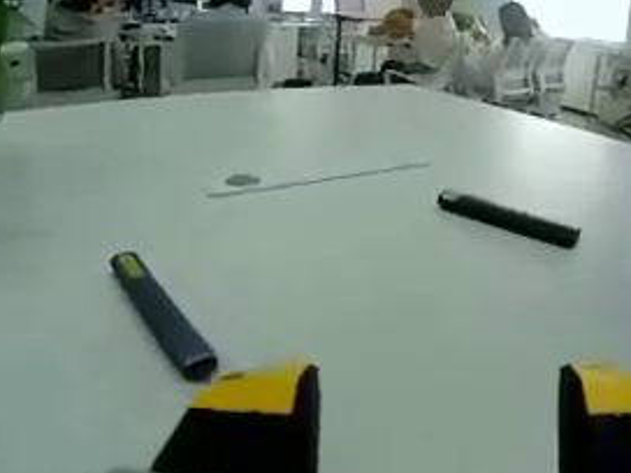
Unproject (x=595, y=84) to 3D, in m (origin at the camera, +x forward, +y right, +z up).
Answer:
(3.957, 2.669, 1.427)

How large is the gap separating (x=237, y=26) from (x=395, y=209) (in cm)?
197.0

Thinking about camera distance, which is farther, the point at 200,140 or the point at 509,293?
the point at 200,140

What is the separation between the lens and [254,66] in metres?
2.27

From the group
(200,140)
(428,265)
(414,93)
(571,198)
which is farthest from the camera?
(414,93)

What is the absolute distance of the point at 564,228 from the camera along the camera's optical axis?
16.21 inches

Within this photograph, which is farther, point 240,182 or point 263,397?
point 240,182

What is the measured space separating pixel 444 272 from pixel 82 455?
0.29 metres

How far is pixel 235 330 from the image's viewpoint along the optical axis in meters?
0.31

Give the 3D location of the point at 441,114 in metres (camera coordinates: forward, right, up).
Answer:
(0.930, 0.251, 0.243)

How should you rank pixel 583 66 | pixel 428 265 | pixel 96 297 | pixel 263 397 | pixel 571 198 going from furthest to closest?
1. pixel 583 66
2. pixel 571 198
3. pixel 428 265
4. pixel 96 297
5. pixel 263 397

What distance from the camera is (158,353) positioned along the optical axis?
283mm

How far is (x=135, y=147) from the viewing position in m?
0.67

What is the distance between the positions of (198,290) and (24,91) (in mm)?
2503

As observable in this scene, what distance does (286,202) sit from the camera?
1.648ft

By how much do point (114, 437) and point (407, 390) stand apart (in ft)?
0.52

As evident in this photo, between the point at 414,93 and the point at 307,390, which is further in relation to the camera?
the point at 414,93

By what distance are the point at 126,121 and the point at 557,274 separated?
2.383 feet

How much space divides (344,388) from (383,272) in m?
0.13

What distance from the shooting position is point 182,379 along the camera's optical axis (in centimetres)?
26.4

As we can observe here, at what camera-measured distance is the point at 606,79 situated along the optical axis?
12.624ft

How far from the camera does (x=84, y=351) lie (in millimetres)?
277

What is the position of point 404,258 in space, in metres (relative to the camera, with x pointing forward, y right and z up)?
(0.397, 0.073, -0.019)
